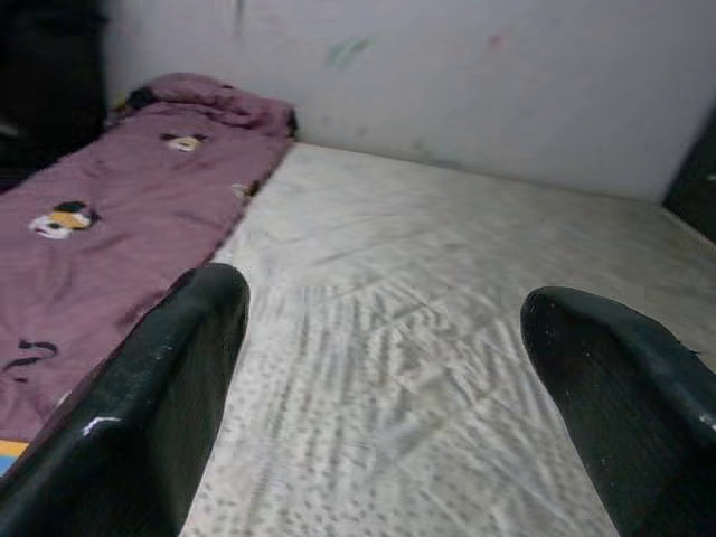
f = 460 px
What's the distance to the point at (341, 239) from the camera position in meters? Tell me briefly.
The point at (341, 239) has a depth from the camera of 0.925m.

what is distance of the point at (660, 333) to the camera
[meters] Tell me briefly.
Along the camera's viewing axis, the point at (660, 333) is 0.071m out.

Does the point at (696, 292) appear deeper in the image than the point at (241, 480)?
Yes.

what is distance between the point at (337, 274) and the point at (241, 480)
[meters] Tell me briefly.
A straight line from the point at (337, 274) to the point at (241, 480) would be 0.414m long.

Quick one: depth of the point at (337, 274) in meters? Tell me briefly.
Measured from the camera, the point at (337, 274) is 0.815m away.

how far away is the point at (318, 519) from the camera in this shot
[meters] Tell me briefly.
From the viewpoint of this photo, the point at (318, 519) is 0.445m away.

